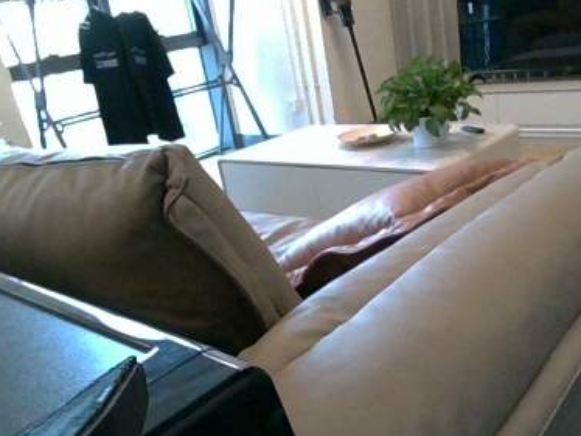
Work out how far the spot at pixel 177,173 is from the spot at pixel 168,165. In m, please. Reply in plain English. 0.012 m or so.
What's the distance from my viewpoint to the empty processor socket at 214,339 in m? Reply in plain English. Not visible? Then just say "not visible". not visible
